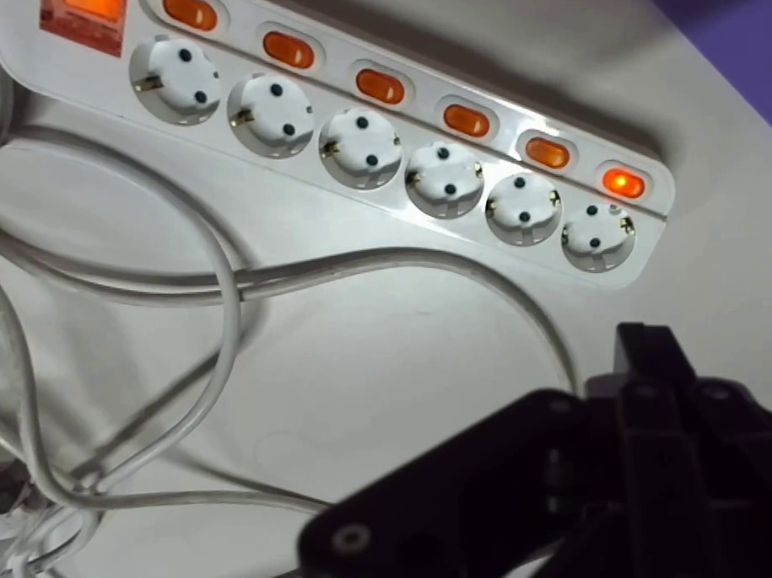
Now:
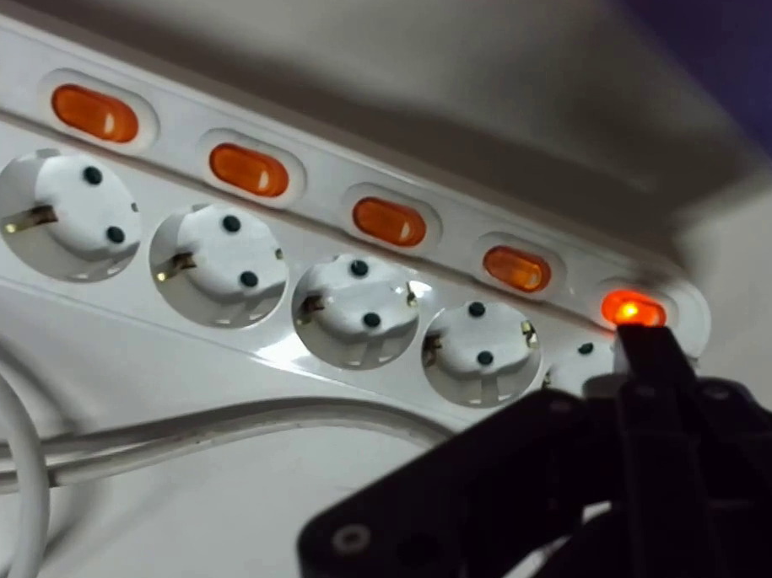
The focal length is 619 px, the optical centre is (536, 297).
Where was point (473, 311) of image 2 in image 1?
[517, 183]
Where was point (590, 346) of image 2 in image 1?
[594, 208]
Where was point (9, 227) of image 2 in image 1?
[233, 122]
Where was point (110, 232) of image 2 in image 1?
[285, 127]
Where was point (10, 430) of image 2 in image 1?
[217, 265]
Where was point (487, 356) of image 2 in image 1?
[525, 215]
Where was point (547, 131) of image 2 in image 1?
[569, 58]
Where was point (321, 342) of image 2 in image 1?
[419, 202]
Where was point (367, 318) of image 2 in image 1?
[447, 187]
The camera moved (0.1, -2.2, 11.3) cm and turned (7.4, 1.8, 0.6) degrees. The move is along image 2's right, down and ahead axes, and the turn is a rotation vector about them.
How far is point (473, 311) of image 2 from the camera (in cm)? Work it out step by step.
In image 1: (517, 183)
Lens distortion: small
Corrected for the turn = (517, 183) rotated by (-7.4, -1.8, -0.6) degrees = (497, 264)
Shift in y = 264 - 311 = -47 px
Pixels from centre = 264 - 297 = -33 px
Depth = (focal length · move down - pixels from centre · move ahead) / shift = (619 · (-2.2) - (-33) · 11.3) / (-47) = (-1361.8 - (-372.9)) / (-47) = -988.9 / (-47) = 21.0 cm
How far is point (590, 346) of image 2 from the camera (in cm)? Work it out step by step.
In image 1: (594, 208)
Lens distortion: small
Corrected for the turn = (594, 208) rotated by (-7.4, -1.8, -0.6) degrees = (573, 288)
Shift in y = 288 - 346 = -58 px
Pixels from centre = 288 - 297 = -9 px
Depth = (focal length · move down - pixels from centre · move ahead) / shift = (619 · (-2.2) - (-9) · 11.3) / (-58) = (-1361.8 - (-101.7)) / (-58) = -1260.1 / (-58) = 21.7 cm
